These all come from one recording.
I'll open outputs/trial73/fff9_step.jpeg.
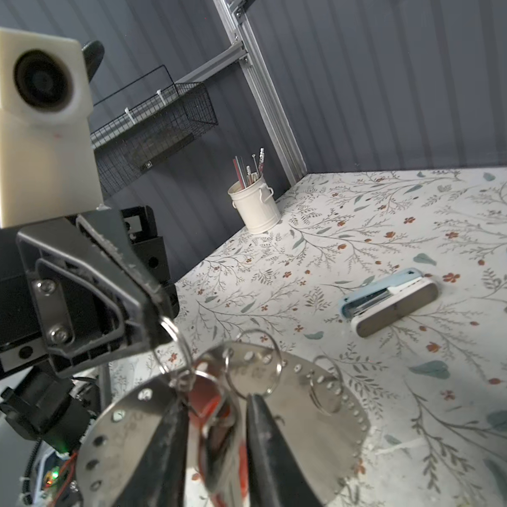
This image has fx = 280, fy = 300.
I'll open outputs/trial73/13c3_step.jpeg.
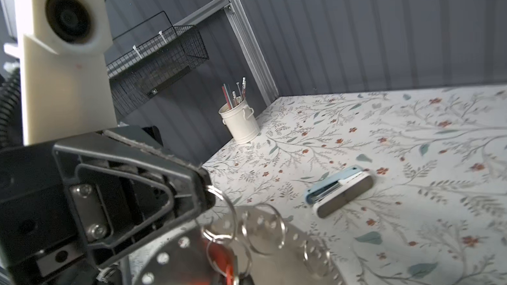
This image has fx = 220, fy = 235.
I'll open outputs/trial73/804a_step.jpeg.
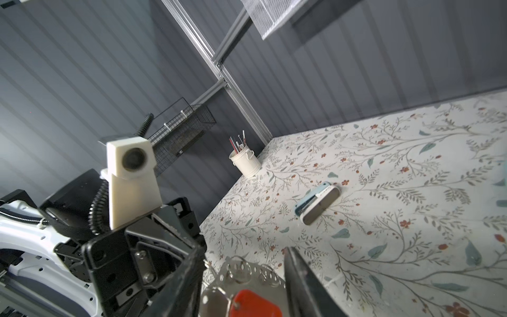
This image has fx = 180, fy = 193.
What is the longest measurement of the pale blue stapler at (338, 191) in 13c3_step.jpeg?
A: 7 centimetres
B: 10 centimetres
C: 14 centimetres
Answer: B
